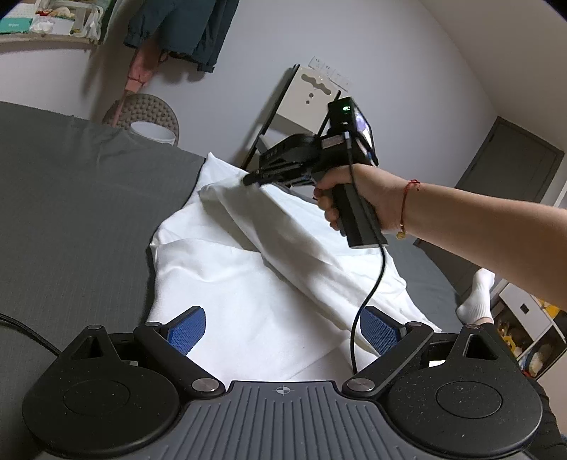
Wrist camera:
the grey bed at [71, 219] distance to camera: 19.4 cm
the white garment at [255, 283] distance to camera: 27.2 cm
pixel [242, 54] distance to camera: 120.7 cm
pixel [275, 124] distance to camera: 151.9 cm
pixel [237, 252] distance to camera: 29.0 cm
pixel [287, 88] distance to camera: 135.5 cm
